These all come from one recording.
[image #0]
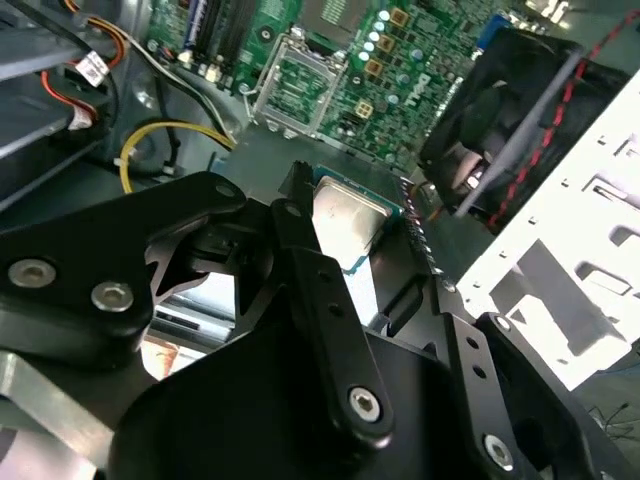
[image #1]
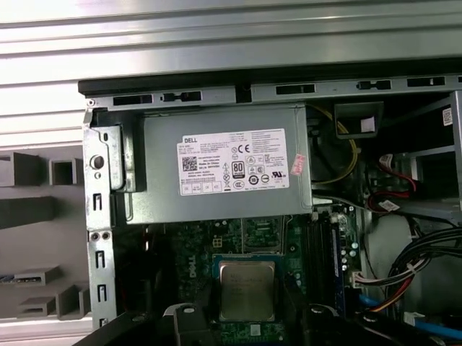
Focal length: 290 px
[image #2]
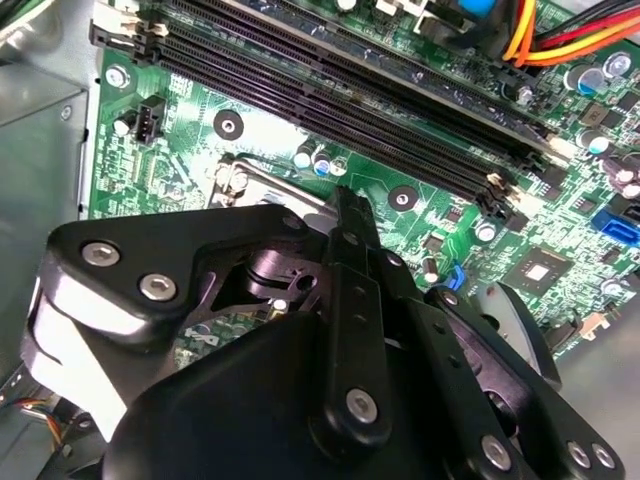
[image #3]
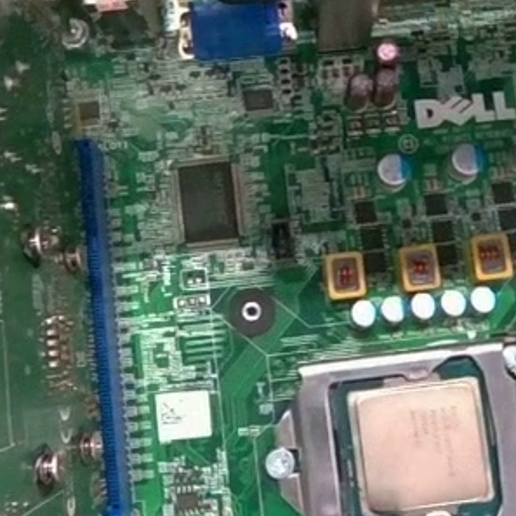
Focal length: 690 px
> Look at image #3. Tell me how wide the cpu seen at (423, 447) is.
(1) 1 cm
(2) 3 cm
2
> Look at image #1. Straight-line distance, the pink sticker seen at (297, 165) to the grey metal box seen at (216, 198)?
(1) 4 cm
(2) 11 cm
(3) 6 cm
3
